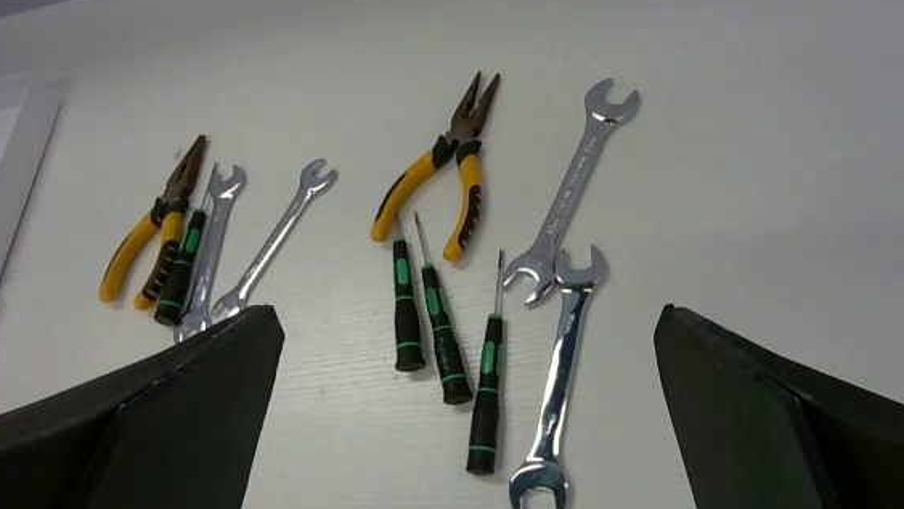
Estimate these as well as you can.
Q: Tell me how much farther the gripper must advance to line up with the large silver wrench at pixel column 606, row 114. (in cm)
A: approximately 28.0 cm
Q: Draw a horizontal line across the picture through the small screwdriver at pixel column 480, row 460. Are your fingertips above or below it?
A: above
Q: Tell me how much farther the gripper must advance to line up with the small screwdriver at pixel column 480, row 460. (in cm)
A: approximately 5.7 cm
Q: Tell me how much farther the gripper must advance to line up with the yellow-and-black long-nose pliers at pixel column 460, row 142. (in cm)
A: approximately 27.6 cm
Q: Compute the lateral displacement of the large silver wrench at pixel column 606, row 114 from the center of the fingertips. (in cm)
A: right by 10.0 cm
